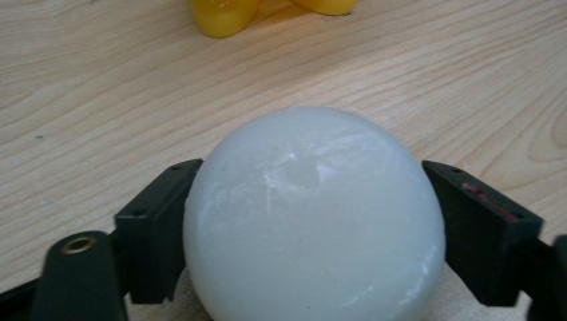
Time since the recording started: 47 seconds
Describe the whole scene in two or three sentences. A smooth, rounded, whitish object sits between the two black fingers of a gripper. Below is a light surface with a wood grain. Parts of something shiny and yellow show at the top edge.
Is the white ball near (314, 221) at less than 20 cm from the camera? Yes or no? yes
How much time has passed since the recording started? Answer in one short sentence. 47 seconds have passed since the recording started.
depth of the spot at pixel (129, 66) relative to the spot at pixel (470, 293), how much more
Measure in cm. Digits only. 4.1
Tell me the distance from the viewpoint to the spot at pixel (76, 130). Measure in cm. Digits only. 11.9
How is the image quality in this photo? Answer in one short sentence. The image is somewhat soft and grainy, but the main things are easy to make out.
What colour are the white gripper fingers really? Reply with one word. Black
